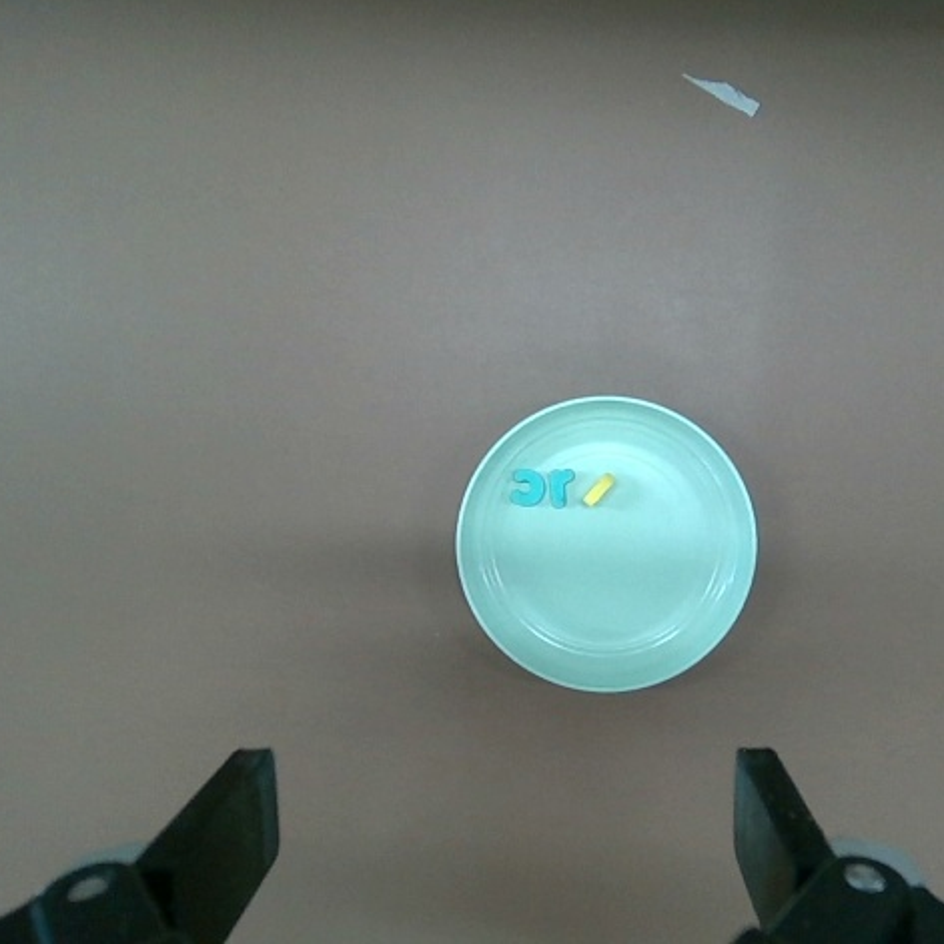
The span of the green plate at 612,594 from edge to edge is 197 mm.
